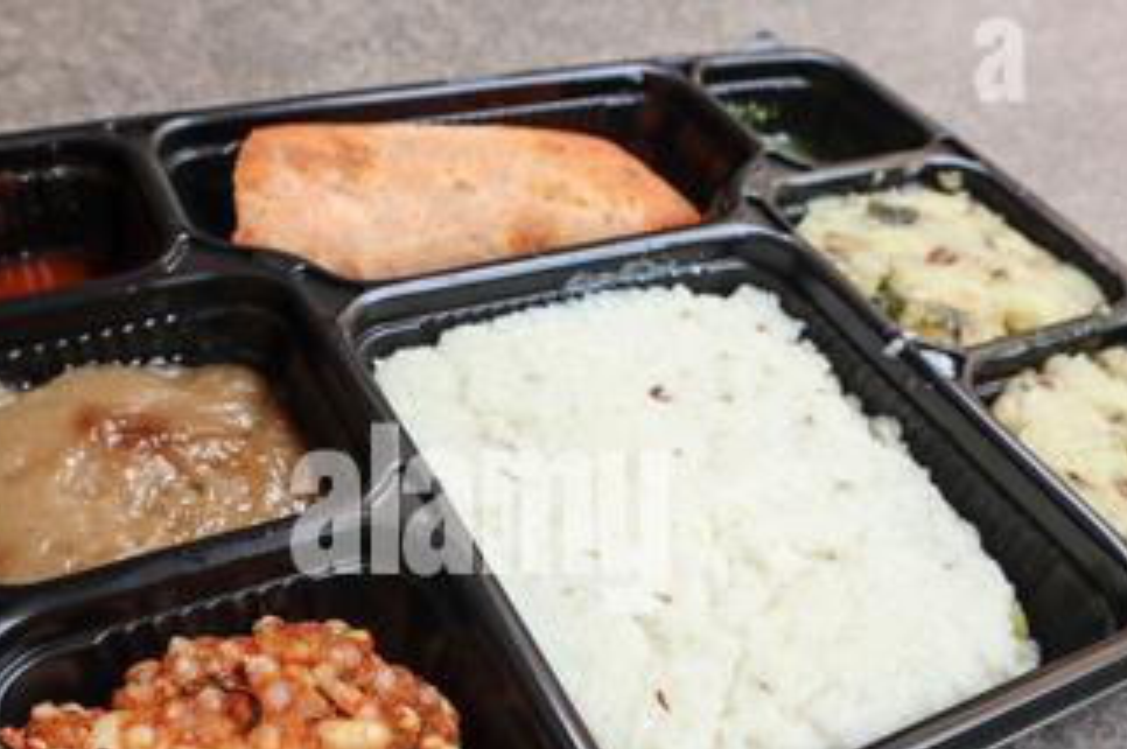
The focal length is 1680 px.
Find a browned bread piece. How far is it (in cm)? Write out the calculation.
Position in the image: (439, 194)
Edges: (236, 194), (680, 197)
Apparent size = √((680 − 236)² + (197 − 194)²) = 444 px
Actual size ≈ 9.5 cm
Distance from the camera = focal length × actual size / apparent size = 1680 × 9.5 / 444 = 35.9 cm
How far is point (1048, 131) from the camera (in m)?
0.473
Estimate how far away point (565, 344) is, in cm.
34.2
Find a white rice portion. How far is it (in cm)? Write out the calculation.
Position in the image: (750, 540)
Edges: (449, 330), (925, 715)
Apparent size = √((925 − 449)² + (715 − 330)²) = 612 px
Actual size ≈ 11.5 cm
Distance from the camera = focal length × actual size / apparent size = 1680 × 11.5 / 612 = 31.6 cm
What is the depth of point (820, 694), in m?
0.291
